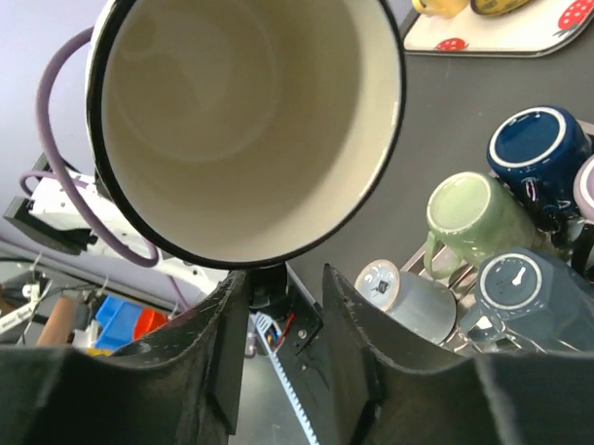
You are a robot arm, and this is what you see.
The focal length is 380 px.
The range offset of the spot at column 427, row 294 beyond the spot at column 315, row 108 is 293 millimeters.
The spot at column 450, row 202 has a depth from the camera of 408 millimeters.
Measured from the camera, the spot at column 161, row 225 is 110 millimeters away.
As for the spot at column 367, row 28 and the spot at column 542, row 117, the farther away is the spot at column 542, row 117.
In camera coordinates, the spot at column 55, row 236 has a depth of 467 millimeters.
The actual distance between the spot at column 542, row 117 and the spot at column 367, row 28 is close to 352 millimeters.
